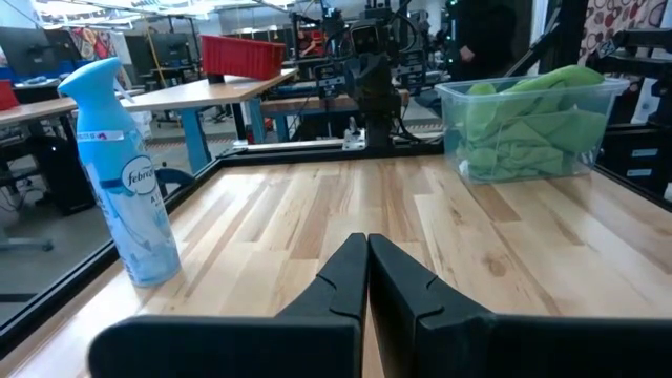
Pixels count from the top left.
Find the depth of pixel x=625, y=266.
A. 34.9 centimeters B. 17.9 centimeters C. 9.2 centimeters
A
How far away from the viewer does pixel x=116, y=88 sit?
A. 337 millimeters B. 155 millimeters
A
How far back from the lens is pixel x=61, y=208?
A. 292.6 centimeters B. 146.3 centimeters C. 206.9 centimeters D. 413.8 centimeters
A
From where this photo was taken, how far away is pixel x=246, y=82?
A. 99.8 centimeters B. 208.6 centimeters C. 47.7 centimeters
B
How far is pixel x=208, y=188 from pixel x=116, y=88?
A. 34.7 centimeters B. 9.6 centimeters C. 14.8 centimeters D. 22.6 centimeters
A
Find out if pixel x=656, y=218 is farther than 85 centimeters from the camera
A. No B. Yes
A
